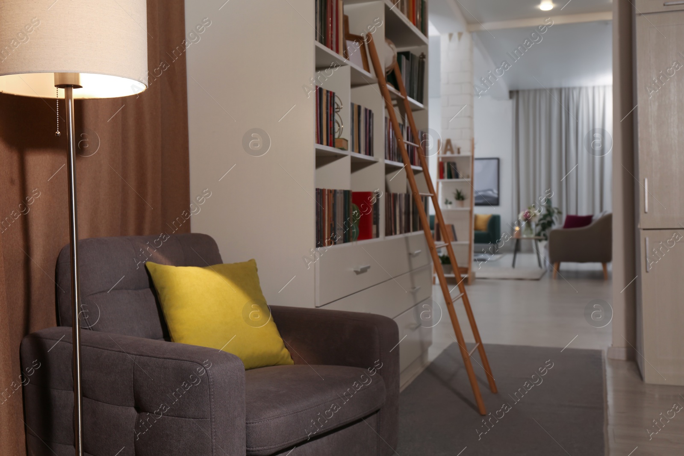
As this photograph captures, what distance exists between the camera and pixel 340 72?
2537 millimetres

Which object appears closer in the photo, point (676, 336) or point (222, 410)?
point (222, 410)

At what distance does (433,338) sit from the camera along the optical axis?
4.01 m

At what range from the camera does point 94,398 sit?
4.95ft

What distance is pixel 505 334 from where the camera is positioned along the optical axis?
412 cm

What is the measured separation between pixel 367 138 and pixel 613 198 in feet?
5.42

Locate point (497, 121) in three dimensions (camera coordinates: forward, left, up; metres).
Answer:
(11.12, -3.06, 2.09)

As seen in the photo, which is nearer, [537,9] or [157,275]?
[157,275]

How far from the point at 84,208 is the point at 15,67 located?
724mm

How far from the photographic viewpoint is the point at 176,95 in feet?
7.70

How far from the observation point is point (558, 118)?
34.9 feet

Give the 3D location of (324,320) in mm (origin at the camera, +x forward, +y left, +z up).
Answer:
(1983, 62, -325)

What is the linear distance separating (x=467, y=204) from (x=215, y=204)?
525cm

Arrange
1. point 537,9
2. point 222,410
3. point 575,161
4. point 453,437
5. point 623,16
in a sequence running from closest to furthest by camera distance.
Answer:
point 222,410
point 453,437
point 623,16
point 537,9
point 575,161

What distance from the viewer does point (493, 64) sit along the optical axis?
8.87 meters

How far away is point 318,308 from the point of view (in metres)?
2.12

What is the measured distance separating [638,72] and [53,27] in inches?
113

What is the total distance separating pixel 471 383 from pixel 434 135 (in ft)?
21.7

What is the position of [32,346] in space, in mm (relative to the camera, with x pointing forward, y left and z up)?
(1640, 897, -343)

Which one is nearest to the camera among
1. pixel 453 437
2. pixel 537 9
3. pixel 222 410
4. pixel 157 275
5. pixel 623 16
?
pixel 222 410

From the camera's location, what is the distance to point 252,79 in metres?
2.26

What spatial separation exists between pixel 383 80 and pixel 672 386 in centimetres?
217
